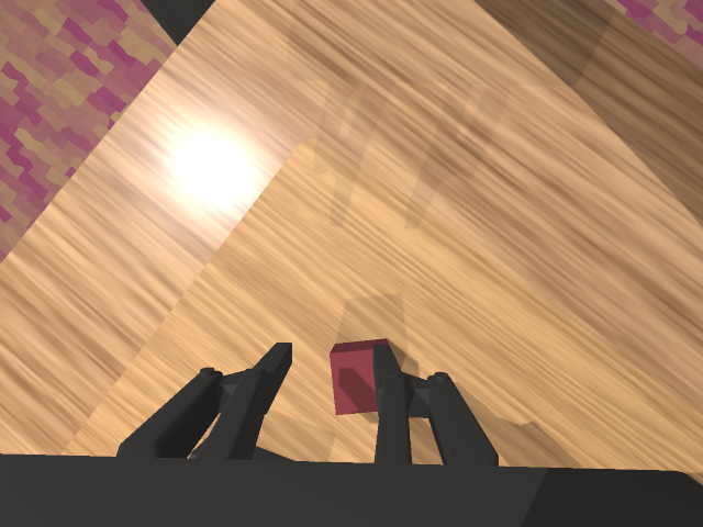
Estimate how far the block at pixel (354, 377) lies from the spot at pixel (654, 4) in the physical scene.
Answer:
about 159.2 cm
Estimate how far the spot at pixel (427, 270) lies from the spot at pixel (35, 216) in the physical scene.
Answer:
about 146.4 cm
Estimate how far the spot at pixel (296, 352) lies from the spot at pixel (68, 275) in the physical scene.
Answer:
about 16.0 cm
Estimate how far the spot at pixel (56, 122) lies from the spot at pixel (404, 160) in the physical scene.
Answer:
about 146.5 cm
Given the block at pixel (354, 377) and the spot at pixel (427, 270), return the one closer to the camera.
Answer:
the block at pixel (354, 377)
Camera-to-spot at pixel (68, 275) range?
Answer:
about 24.6 cm
